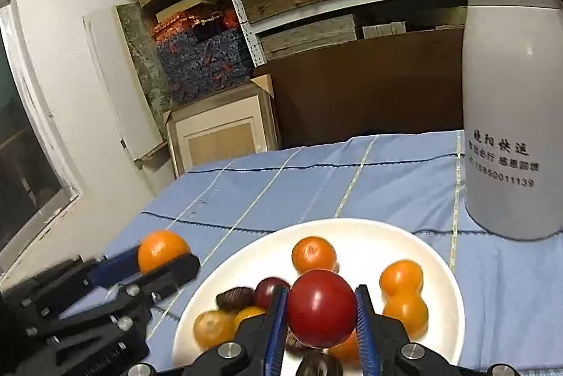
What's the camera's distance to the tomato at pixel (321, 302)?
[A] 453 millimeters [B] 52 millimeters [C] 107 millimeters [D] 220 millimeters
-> [C]
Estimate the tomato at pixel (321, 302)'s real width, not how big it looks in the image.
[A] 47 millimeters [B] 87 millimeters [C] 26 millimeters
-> [C]
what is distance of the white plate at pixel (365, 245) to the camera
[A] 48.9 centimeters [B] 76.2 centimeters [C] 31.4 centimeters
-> [C]
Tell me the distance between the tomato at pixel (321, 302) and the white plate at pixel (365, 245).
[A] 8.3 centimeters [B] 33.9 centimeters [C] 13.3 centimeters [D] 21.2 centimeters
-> [D]
